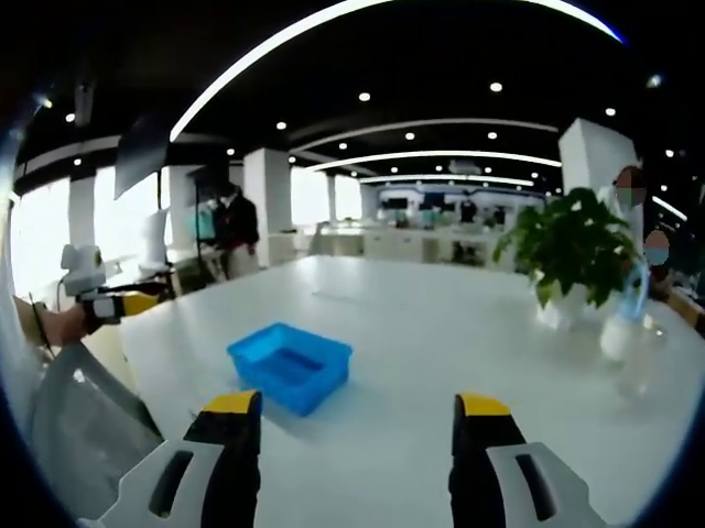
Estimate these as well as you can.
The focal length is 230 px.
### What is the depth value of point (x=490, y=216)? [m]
4.29 m

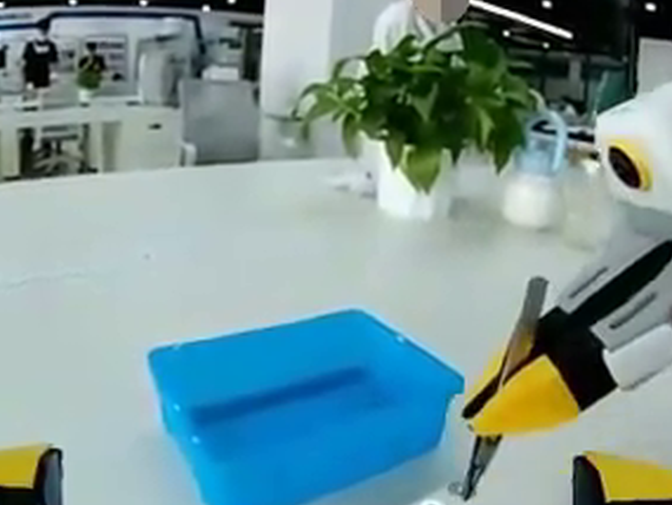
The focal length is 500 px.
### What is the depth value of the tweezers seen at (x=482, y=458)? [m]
0.22 m

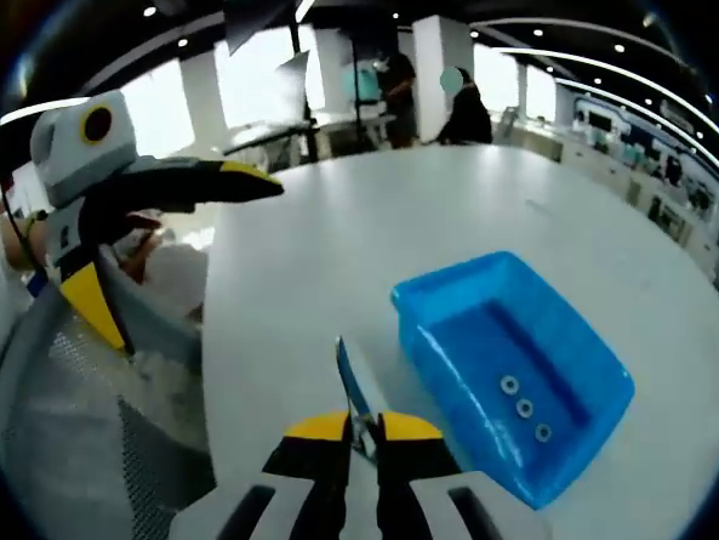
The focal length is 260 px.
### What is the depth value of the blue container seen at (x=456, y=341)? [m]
0.20 m

